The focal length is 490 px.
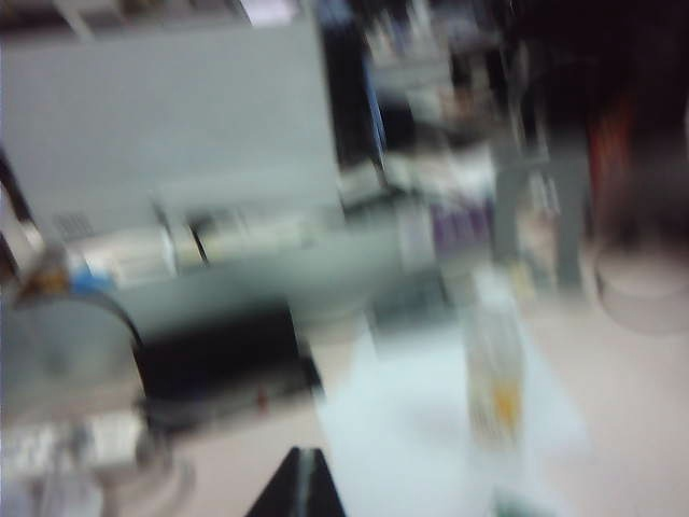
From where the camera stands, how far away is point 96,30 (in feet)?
2.380

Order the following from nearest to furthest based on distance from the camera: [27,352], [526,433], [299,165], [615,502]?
[615,502] → [526,433] → [27,352] → [299,165]

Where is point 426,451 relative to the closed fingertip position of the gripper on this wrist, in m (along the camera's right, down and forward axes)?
(0.097, 0.192, 0.492)

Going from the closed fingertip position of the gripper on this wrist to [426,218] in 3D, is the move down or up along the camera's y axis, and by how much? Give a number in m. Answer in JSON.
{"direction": "up", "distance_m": 0.107}

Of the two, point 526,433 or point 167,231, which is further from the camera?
point 167,231

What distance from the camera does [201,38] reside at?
0.744 metres

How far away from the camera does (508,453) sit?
1.875 feet

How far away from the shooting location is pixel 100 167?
818 mm

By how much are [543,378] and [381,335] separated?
247mm

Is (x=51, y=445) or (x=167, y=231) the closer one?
(x=51, y=445)

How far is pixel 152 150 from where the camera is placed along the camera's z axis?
813 mm

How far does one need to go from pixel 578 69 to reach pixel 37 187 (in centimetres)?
103.7

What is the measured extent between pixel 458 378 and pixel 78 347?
55.0 cm

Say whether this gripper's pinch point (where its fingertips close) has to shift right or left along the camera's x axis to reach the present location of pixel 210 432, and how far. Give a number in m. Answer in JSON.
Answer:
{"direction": "left", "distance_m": 0.182}

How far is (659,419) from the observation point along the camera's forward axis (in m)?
0.590

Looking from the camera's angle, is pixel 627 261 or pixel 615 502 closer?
pixel 615 502

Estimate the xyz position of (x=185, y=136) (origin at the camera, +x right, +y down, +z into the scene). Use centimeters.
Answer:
(-27.7, -20.4, 80.9)

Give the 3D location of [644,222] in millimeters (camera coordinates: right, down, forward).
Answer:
(579, -75, 980)

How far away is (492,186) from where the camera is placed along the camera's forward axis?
0.807 metres

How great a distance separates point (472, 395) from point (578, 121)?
665 millimetres

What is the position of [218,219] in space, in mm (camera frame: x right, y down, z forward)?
(-242, -73, 872)

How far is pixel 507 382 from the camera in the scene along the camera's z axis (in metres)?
0.528

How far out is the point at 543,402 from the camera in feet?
2.080

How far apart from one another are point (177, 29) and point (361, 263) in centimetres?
45.2

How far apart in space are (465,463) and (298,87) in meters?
0.603

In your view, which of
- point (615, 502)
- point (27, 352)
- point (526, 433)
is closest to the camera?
point (615, 502)

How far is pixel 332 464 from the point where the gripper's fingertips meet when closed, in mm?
534
